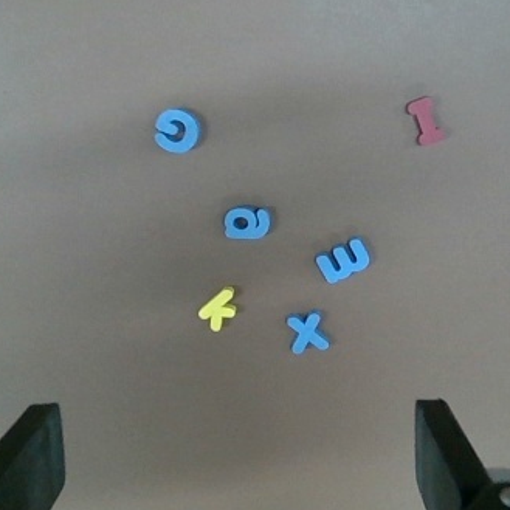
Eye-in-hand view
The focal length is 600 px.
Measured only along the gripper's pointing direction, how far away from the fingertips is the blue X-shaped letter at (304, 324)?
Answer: 11.6 in.
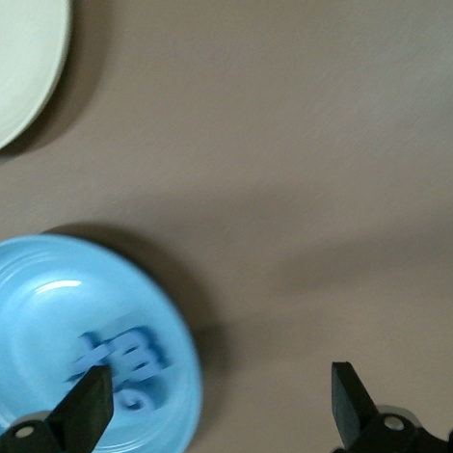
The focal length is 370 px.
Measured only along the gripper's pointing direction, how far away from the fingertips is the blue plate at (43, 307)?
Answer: 4.4 in.
